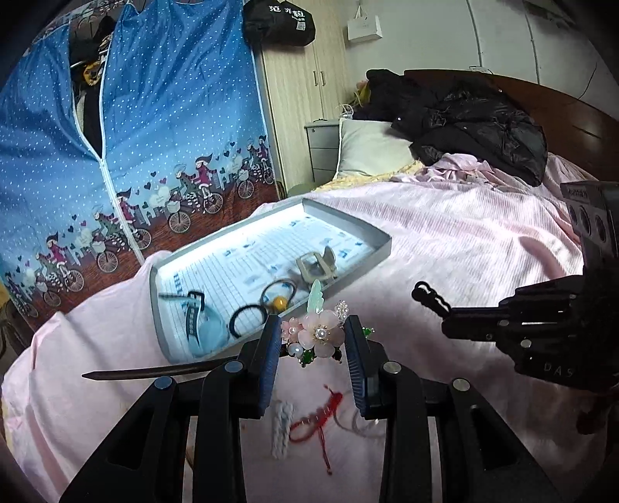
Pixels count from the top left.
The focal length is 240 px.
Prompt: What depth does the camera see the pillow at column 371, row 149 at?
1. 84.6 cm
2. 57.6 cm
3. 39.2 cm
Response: 1

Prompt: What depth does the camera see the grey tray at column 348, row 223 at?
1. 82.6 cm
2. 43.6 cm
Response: 2

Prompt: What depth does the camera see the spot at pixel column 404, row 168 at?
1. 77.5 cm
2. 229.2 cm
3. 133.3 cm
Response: 1

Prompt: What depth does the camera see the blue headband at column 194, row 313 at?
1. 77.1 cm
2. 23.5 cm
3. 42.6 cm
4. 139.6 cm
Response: 2

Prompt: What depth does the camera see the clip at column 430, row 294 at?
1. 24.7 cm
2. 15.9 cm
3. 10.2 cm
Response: 2

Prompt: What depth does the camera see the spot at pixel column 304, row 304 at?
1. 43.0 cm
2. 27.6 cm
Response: 2

